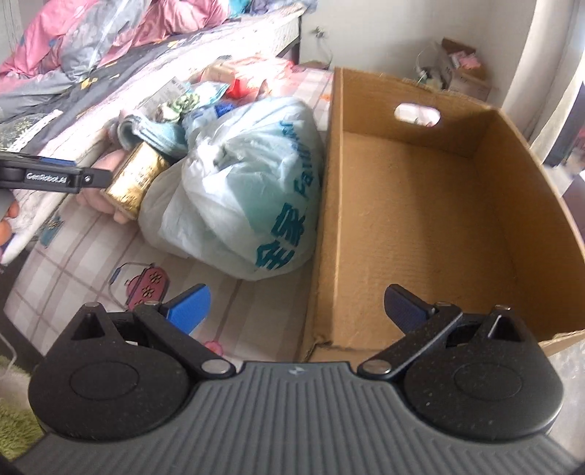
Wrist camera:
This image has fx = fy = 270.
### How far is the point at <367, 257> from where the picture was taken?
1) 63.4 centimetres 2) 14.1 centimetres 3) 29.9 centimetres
3)

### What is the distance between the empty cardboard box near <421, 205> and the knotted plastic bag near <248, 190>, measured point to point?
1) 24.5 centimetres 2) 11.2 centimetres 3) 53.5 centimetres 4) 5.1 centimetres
1)

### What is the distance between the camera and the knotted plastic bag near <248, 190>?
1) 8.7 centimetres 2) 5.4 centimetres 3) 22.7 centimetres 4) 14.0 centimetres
3)

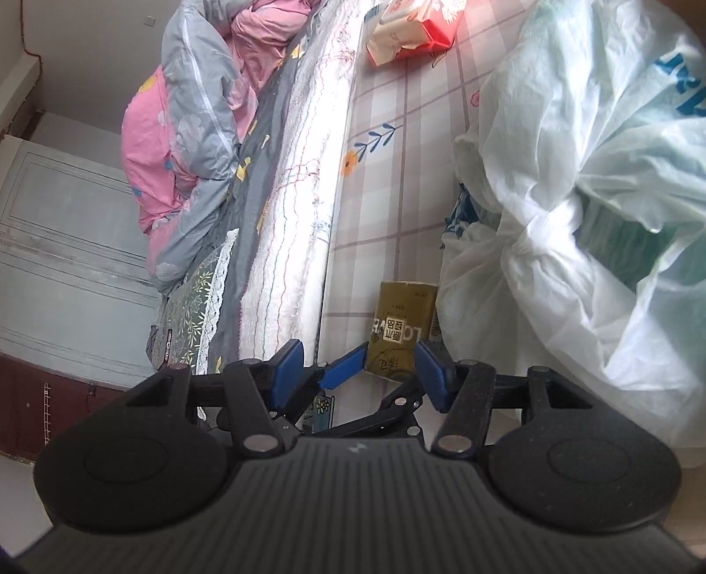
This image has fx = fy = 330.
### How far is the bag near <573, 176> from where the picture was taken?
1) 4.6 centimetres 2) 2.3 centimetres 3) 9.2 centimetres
3)

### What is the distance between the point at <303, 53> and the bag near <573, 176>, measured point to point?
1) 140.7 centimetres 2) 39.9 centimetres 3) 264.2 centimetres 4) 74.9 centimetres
4)

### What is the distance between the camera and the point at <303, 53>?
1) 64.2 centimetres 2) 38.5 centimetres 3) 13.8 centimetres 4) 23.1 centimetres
1)

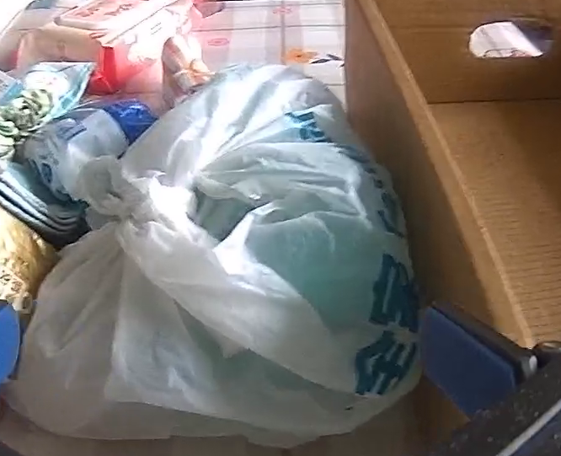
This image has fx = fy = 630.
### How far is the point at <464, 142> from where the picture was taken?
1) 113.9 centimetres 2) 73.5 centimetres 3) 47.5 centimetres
3)

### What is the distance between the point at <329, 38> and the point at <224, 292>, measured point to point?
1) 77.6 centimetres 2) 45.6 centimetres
2)

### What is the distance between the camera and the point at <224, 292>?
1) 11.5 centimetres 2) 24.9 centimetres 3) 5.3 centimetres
2)

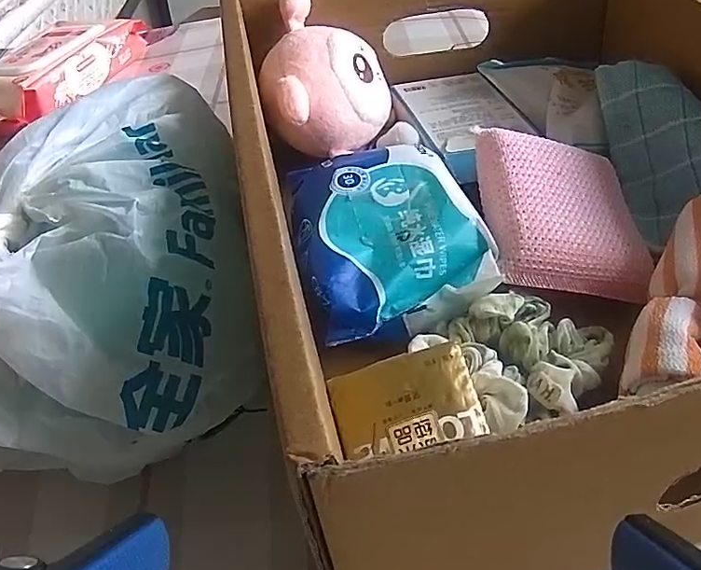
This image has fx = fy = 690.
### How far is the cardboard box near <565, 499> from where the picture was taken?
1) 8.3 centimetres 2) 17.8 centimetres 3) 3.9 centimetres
2)

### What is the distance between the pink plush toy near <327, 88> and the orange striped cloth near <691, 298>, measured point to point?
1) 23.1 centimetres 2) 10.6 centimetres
1)

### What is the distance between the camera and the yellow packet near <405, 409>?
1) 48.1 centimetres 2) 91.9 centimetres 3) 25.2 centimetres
3)

